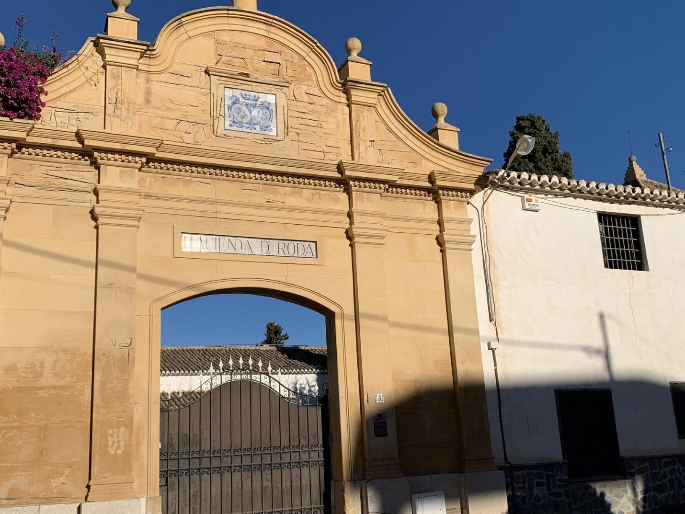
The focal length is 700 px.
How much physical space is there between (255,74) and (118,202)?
3024 millimetres

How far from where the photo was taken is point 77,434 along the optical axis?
837 centimetres

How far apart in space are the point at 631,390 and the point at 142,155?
9.09 m

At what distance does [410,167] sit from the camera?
11.4 metres

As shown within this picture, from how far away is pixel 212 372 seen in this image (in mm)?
10305

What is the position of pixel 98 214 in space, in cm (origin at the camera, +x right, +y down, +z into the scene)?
(-320, -55, 910)

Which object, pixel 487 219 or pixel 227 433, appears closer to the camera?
pixel 227 433

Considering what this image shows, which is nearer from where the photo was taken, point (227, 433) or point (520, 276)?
point (227, 433)

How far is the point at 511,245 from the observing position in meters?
12.1

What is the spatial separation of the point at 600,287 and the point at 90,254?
8.68m

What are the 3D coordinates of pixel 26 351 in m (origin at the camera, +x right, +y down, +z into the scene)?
(-3.85, 1.16, 8.41)

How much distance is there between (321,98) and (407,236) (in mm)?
2563

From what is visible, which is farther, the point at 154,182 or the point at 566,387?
the point at 566,387

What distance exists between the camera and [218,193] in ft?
32.8

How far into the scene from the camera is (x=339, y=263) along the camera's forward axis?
10.5 metres

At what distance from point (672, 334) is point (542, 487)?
4.20m

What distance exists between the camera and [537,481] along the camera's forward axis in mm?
11049

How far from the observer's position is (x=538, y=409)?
11469 millimetres

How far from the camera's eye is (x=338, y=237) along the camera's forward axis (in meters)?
10.6

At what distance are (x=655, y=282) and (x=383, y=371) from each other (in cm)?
613

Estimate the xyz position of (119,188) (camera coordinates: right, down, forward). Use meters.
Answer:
(-2.97, -0.92, 9.27)
